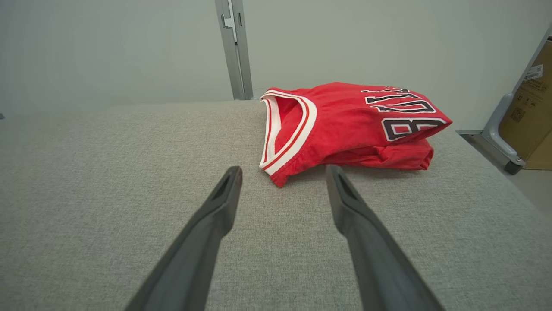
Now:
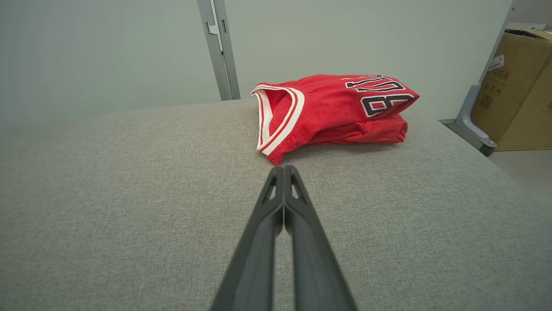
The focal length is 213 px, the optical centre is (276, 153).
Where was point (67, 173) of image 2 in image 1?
[62, 176]
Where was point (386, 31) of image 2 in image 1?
[415, 32]
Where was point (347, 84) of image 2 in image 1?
[367, 98]
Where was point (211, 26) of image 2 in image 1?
[226, 19]
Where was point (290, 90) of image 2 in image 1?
[301, 100]
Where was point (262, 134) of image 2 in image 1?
[267, 150]
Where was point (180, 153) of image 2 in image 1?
[178, 162]
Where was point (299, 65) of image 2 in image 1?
[317, 64]
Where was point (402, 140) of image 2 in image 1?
[425, 167]
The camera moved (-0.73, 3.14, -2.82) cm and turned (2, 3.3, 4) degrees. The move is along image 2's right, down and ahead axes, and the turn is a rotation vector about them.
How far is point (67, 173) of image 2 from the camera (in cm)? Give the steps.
In image 1: (62, 176)
Lens distortion: too large to triangulate
Depth by eye ≈ 27.3 cm
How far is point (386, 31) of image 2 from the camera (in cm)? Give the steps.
In image 1: (415, 32)
Lens distortion: small
Without the rotation = (415, 32) rotated by (-2, -3.3, -4) degrees = (388, 37)
Parallax in y = 37 − 31 = 6 px, too small to triangulate
Depth by eye ≈ 62.7 cm
